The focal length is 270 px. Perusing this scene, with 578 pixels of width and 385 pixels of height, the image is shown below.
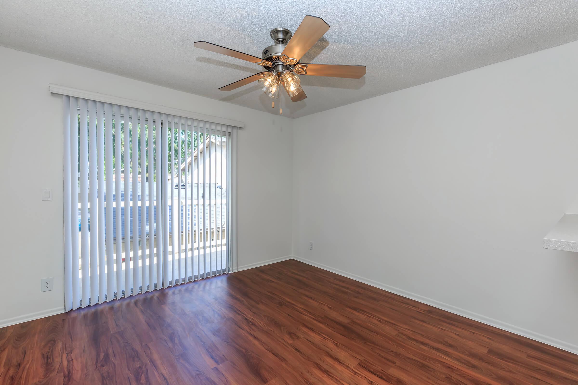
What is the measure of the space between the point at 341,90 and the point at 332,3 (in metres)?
1.53

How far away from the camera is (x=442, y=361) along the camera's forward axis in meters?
1.97

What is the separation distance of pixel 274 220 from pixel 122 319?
243 centimetres

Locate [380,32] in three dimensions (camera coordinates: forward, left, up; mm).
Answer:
(2025, -695, 1211)

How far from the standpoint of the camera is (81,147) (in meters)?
2.67

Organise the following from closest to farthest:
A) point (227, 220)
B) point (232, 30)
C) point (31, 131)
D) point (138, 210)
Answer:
point (232, 30)
point (31, 131)
point (138, 210)
point (227, 220)

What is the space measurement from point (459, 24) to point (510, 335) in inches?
102

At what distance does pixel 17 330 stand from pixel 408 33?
4.02m

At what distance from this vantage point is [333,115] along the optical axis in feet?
13.0

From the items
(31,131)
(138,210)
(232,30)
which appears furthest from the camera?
(138,210)

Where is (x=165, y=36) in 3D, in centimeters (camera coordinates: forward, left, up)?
(211, 97, 123)

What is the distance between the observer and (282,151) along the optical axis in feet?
14.8

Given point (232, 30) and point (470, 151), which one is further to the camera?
point (470, 151)

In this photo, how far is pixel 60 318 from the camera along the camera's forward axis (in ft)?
8.19

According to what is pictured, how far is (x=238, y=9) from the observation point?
1.77m

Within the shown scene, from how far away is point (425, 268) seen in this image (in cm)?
298

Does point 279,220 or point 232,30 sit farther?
point 279,220

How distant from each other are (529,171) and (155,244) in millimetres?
3869

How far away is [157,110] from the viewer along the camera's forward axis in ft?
10.2

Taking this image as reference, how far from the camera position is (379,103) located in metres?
3.39

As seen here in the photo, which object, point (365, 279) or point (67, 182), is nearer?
point (67, 182)

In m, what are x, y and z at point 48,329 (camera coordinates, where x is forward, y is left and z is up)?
(2.32, 2.08, -1.19)

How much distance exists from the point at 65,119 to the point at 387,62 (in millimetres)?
3132
